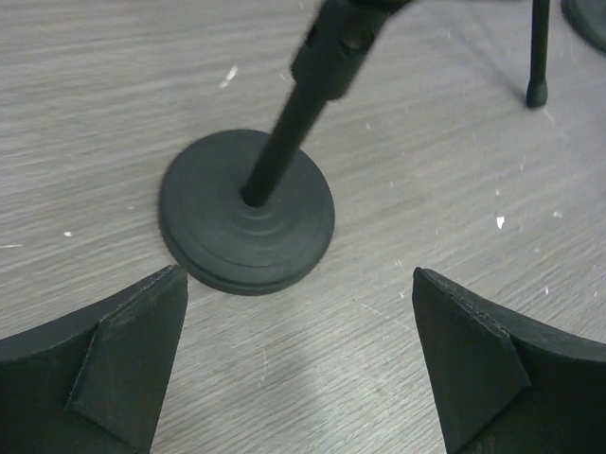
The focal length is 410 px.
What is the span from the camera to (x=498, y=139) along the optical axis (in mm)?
361

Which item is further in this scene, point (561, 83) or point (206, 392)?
point (561, 83)

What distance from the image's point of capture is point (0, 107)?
24.6 cm

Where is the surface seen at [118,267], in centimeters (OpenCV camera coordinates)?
(-10.4, 2.3, 23.0)

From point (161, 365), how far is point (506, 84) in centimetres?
40.5

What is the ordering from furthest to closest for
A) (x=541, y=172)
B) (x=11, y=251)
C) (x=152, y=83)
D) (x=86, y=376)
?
(x=541, y=172) → (x=152, y=83) → (x=11, y=251) → (x=86, y=376)

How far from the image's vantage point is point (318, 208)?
0.27 m

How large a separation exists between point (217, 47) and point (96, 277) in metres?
0.19

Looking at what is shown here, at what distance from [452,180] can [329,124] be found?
108 mm

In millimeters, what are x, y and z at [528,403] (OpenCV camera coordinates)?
(41, 32, 72)

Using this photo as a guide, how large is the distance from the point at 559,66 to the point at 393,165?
0.27m

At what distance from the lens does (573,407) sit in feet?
0.20

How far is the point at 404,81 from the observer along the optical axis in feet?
1.17

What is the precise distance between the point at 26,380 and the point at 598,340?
1.203 ft

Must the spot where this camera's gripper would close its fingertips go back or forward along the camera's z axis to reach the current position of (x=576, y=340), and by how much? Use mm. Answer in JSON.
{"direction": "back", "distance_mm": 71}

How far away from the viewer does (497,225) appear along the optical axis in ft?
1.05

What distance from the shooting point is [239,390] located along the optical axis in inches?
8.77

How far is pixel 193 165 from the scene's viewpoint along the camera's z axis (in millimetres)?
249

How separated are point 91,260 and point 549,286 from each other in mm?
321

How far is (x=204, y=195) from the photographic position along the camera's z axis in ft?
0.79

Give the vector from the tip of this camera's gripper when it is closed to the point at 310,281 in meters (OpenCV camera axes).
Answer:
(0.006, 0.016, 0.110)

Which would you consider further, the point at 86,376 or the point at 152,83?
the point at 152,83

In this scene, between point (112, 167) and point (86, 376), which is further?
point (112, 167)

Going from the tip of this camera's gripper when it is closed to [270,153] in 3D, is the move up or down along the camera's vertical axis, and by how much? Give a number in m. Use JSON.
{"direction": "up", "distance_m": 0.054}

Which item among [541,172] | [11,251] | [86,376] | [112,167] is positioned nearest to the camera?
[86,376]

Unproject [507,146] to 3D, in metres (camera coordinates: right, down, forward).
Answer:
(0.182, -0.072, 0.361)

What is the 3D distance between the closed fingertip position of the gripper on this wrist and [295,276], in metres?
0.10
